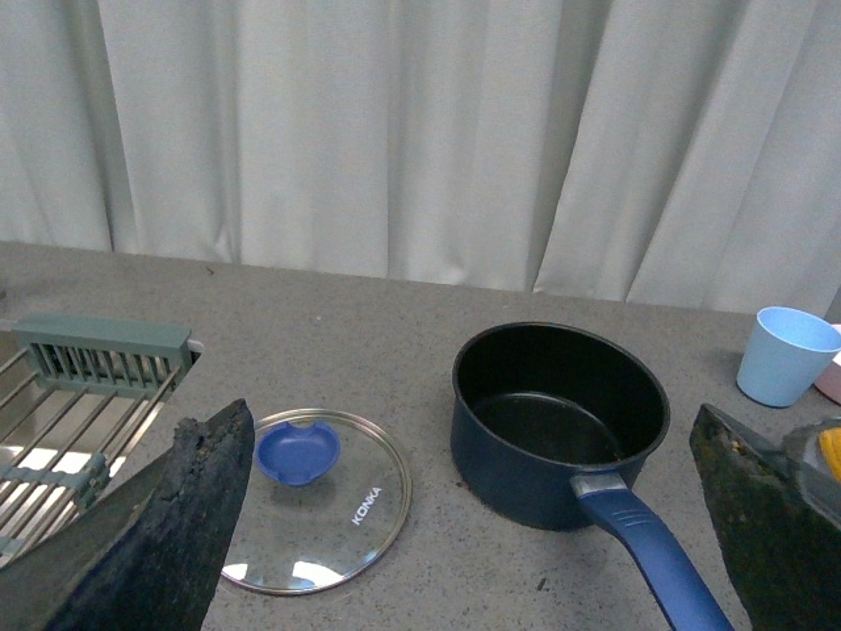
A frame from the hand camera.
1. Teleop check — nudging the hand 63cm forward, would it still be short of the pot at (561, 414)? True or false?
false
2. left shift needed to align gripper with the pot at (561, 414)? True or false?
false
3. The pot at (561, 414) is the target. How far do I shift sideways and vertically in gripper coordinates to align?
12.6cm to the right and 26.2cm down
